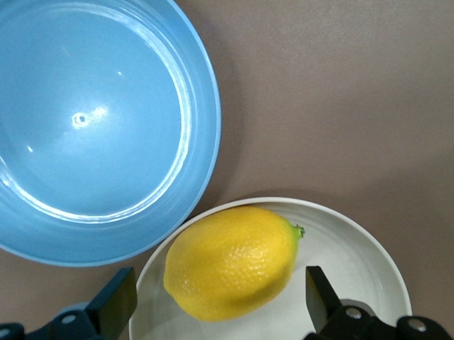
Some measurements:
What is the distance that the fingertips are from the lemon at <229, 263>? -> ~1.1 centimetres
